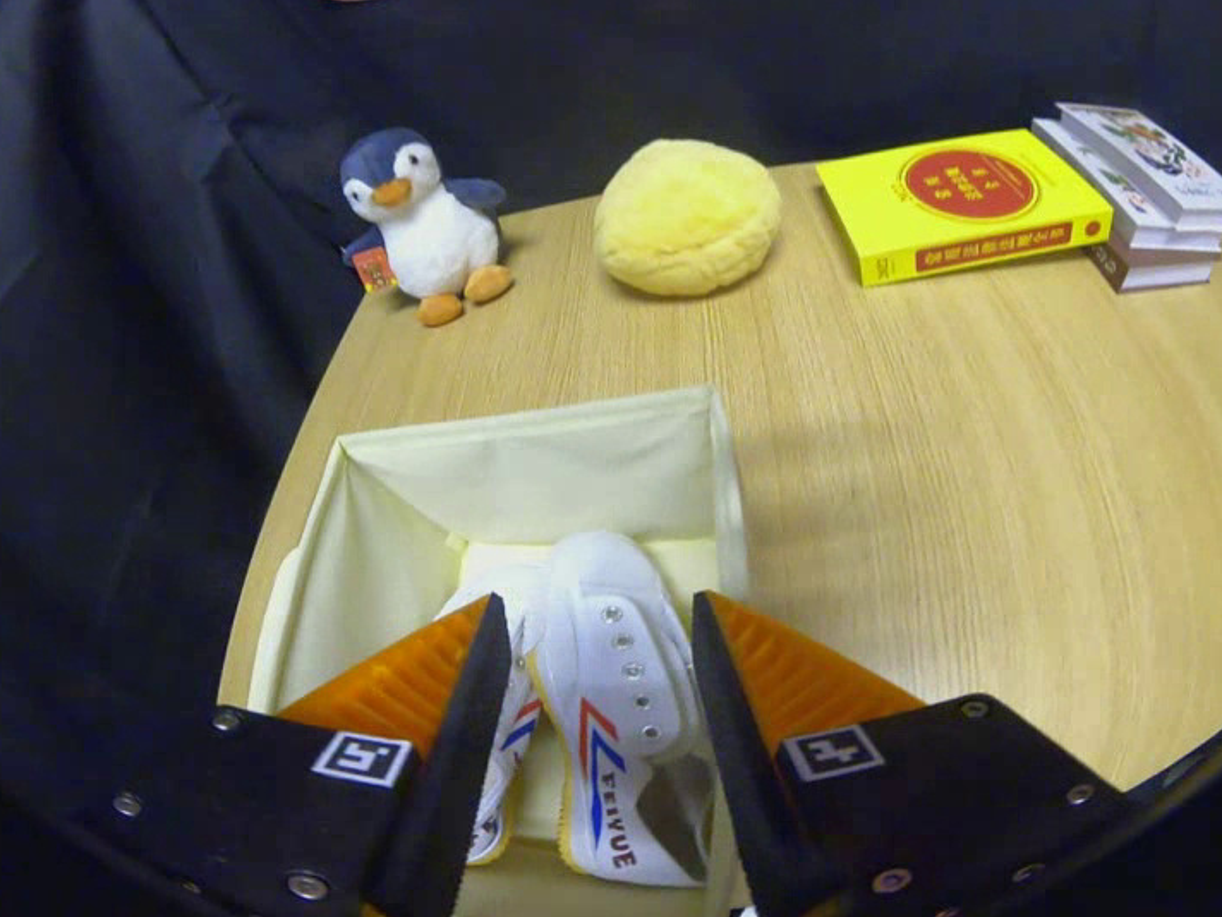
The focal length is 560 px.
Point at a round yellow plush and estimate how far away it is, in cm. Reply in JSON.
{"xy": [689, 210], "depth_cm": 43.4}
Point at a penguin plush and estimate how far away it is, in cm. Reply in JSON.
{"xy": [429, 210], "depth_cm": 53.0}
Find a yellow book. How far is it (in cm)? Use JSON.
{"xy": [963, 201], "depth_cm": 42.2}
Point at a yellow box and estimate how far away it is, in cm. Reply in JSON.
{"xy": [452, 497], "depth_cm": 30.5}
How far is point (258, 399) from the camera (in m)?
0.912
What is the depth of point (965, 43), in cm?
45.7
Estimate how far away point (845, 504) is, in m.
0.344
